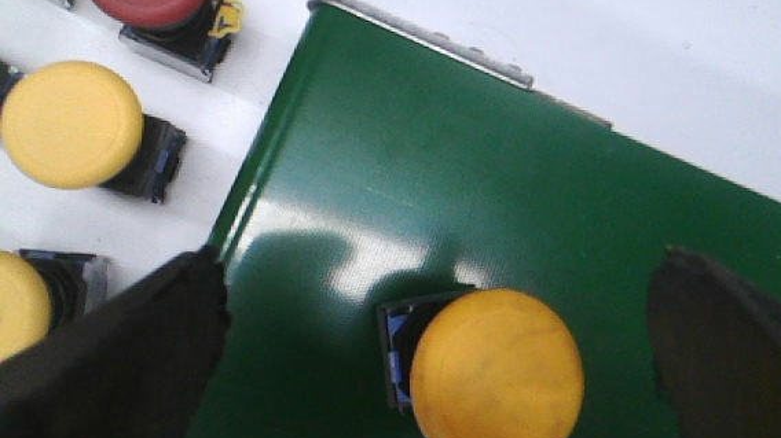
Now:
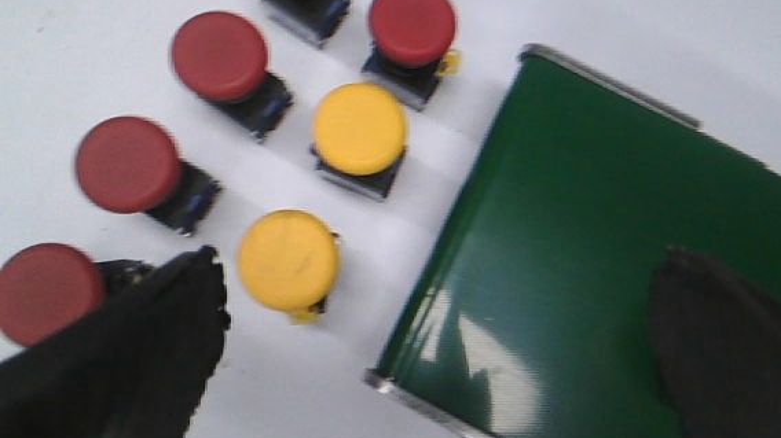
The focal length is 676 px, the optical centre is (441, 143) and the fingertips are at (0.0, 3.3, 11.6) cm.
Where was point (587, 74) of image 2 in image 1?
[388, 25]
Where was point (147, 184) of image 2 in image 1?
out of view
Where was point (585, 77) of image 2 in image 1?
[386, 29]
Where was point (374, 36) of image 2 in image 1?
out of view
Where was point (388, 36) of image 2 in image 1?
out of view
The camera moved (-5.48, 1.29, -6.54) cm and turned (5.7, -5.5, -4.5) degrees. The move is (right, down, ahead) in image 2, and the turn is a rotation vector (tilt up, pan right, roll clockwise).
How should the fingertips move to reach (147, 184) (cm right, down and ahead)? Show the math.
In image 1: out of view, so can't triangulate
Depth ~ 25.7 cm
Right of the camera = (x - centre x) * depth / focal length = (147 - 441) * 25.7 / 676 = -11.2 cm
Down from the camera = (y - centre y) * depth / focal length = (184 - 143) * 25.7 / 676 = 1.6 cm
From the fingertips = (right, down, depth) - fingertips = (-11.2, 1.6, 25.7) - (0.0, 3.3, 11.6) = (-11.2, -1.7, 14.1) cm
Is that point where the fingertips would close? no
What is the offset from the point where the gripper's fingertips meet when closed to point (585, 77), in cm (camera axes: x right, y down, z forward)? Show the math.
In image 1: (386, 29)
Lens distortion: small
Corrected for the turn = (386, 29) rotated by (-5.7, 5.5, 4.5) degrees = (458, 96)
Parallax in x = 458 - 585 = -127 px
Pixels from centre = 458 - 441 = 17 px
Depth = (focal length * move right - pixels from centre * move ahead) / parallax = (676 * (-5.48) - 17 * (-6.54)) / (-127) = (-3704.48 - (-111.18)) / (-127) = -3593.3 / (-127) = 28.3 cm
Right of the camera = (x - centre x) * depth / focal length = (585 - 441) * 28.3 / 676 = 6.0 cm
Down from the camera = (y - centre y) * depth / focal length = (77 - 143) * 28.3 / 676 = -2.8 cm
From the fingertips = (right, down, depth) - fingertips = (6.0, -2.8, 28.3) - (0.0, 3.3, 11.6) = (6.0, -6.1, 16.7) cm
Is that point where the fingertips would close? no
